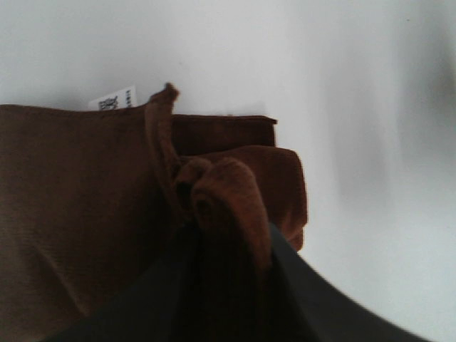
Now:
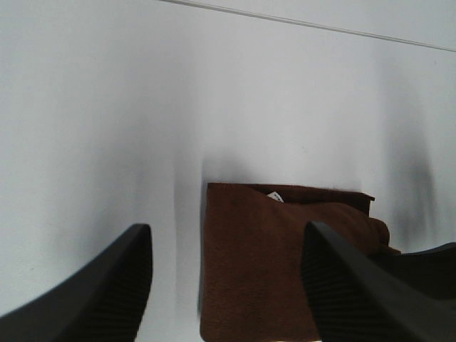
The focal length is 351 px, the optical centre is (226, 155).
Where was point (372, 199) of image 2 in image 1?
[275, 122]
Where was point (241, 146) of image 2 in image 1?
[83, 68]
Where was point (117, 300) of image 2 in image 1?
on the gripper
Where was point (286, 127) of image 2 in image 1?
[150, 38]
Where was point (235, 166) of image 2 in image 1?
[76, 96]
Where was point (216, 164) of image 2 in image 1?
[44, 95]
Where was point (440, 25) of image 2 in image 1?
out of view
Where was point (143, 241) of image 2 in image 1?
on the gripper
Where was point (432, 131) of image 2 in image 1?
[355, 33]
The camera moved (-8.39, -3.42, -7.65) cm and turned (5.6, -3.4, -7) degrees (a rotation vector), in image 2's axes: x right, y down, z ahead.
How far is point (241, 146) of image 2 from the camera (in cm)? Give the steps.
Match in image 1: (83, 68)
Lens distortion: small
Corrected for the turn = (83, 68) rotated by (-5.6, 3.4, 7) degrees = (118, 90)
Disparity in x = 118 - 241 = -123 px
Pixels from centre = 118 - 226 = -108 px
Depth = (focal length × move right - pixels from centre × move ahead) / disparity = (351 × (-8.39) - (-108) × (-7.65)) / (-123) = (-2944.89 - 826.2) / (-123) = -3771.09 / (-123) = 30.7 cm
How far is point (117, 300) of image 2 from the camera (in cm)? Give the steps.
Match in image 1: it moves with the camera, so can't triangulate
Depth ≈ 8.7 cm
